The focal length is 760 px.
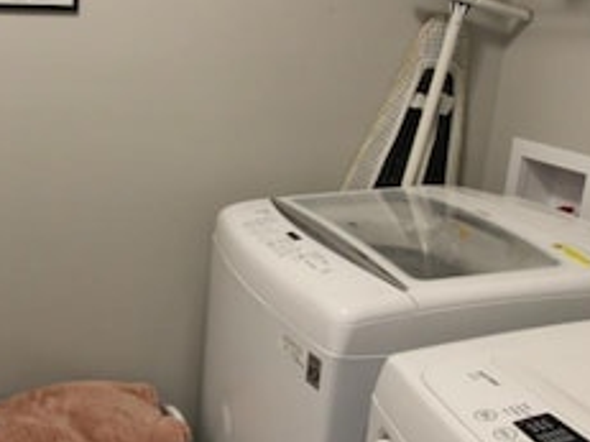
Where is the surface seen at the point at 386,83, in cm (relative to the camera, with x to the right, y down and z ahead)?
(21, -34, 194)

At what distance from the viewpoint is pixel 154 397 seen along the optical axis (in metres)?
1.76

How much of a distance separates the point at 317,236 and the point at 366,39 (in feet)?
2.11

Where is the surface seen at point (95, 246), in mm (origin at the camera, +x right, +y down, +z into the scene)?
(-480, 61, 1751)

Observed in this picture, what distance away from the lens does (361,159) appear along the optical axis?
1952 mm

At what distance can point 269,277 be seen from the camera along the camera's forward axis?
130 centimetres

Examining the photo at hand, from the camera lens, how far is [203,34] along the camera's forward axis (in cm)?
172

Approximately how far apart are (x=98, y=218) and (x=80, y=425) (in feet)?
1.56

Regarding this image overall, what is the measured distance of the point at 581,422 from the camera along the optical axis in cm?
86

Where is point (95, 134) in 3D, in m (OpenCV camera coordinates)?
(-0.46, -0.20, 1.68)

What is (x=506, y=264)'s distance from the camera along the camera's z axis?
4.45 ft

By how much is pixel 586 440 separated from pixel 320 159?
3.88ft

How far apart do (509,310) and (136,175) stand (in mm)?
889

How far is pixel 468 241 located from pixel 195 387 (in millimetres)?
834

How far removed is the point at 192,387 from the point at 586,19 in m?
1.25

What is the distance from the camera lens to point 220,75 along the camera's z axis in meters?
1.76

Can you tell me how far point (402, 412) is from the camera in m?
0.93

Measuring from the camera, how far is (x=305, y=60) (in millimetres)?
1842
